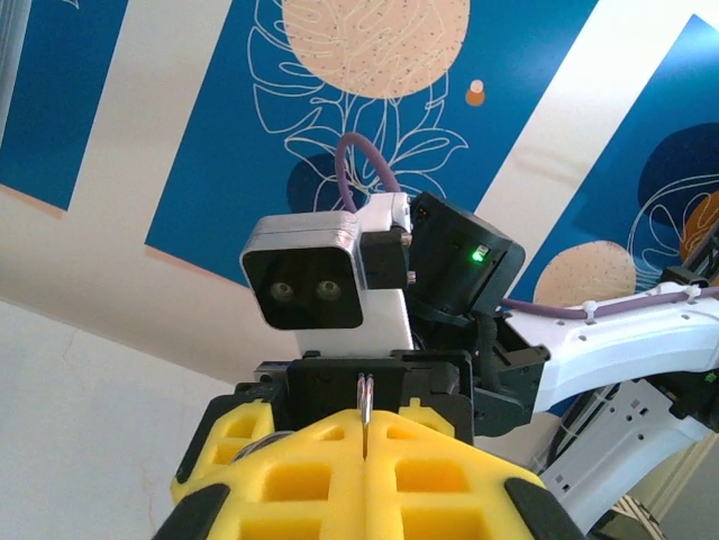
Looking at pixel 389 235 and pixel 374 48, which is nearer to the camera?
pixel 389 235

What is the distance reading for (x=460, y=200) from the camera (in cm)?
65.6

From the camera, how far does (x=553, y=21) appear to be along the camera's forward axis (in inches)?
22.73

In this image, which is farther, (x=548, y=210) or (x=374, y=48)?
(x=548, y=210)

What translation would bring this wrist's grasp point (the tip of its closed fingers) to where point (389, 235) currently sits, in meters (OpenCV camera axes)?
(0.009, -0.047, 0.066)

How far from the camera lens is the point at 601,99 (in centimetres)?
61.7

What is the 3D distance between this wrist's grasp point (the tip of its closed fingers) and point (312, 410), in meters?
0.100

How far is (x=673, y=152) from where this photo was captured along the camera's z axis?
0.651 meters

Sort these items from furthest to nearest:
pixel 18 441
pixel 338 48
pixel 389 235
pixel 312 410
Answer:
pixel 338 48
pixel 18 441
pixel 312 410
pixel 389 235

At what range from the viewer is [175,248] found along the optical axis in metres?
0.652

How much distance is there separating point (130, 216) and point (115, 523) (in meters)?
0.395

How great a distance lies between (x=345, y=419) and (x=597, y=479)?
437mm

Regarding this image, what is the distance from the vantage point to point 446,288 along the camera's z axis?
24.2cm

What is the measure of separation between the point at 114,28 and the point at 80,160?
0.581 ft

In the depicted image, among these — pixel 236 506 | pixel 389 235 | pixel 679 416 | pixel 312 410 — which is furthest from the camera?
pixel 679 416

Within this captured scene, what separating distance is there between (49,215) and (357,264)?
2.114 ft

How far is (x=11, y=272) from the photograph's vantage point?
64.6 cm

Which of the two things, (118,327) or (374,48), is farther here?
(118,327)

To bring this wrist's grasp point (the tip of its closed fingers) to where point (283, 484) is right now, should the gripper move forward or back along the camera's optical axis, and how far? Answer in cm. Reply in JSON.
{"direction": "back", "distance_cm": 2.1}

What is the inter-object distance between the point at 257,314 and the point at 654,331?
20.94 inches

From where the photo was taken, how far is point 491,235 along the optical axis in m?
0.234

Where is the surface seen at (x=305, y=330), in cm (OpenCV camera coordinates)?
(-2.4, 2.6, 19.2)

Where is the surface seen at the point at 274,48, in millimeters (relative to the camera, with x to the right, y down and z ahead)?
(-111, -284, 567)

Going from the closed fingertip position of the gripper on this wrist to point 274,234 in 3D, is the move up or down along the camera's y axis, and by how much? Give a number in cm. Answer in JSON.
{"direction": "up", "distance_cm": 4.7}

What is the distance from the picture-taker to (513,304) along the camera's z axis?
347 mm

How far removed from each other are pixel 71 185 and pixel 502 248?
61.4 cm

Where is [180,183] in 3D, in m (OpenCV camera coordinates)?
(-0.253, -0.120, 0.620)
